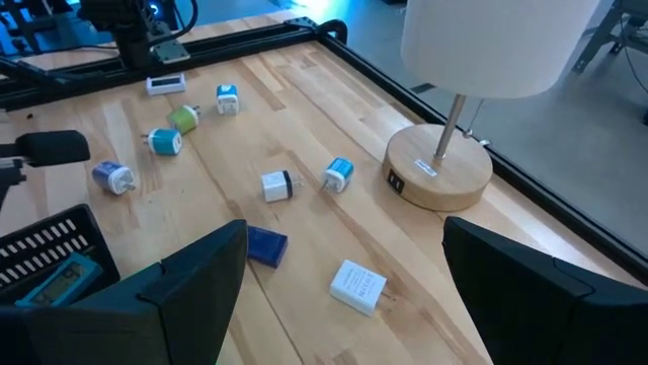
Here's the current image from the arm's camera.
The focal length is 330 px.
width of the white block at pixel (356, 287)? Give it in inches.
2 in

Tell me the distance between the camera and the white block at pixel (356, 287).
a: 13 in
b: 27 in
a

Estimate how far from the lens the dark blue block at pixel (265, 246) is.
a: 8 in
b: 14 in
b

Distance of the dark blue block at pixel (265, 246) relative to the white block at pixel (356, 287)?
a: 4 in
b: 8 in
a

